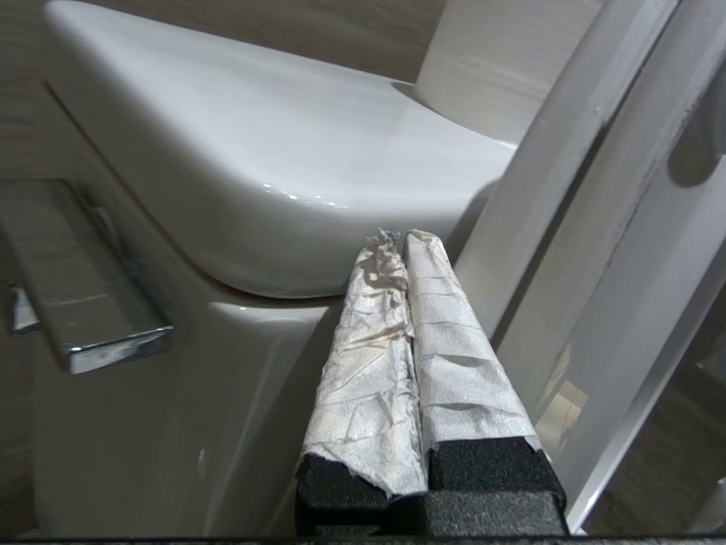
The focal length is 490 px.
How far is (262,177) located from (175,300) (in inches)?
1.82

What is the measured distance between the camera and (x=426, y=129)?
9.13 inches

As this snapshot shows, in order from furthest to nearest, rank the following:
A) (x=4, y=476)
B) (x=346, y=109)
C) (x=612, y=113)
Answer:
(x=4, y=476), (x=346, y=109), (x=612, y=113)

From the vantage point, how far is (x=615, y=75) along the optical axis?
0.383ft

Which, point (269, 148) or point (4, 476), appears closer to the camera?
point (269, 148)

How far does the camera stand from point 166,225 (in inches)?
5.34

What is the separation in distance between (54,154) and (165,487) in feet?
0.452

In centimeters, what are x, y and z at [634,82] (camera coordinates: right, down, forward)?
(6.3, -4.4, 11.6)

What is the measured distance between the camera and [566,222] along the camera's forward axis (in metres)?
0.118

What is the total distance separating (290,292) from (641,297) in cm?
10.3

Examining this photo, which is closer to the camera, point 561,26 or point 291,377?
point 291,377

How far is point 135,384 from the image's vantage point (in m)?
0.173

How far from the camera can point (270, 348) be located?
0.426 feet

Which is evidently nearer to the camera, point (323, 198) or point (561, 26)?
point (323, 198)

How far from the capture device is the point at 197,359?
0.138m

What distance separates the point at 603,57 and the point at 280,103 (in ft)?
0.359

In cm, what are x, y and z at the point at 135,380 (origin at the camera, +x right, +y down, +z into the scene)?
(-8.1, 3.8, 17.2)

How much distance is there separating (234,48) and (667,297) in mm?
211

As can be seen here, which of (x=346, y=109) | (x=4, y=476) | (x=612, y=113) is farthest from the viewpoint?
(x=4, y=476)

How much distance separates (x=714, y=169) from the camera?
0.141 meters

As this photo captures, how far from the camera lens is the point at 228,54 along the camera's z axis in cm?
22.2

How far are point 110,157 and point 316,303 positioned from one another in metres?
0.085

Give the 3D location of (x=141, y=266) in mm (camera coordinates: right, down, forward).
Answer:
(-68, -2, 150)
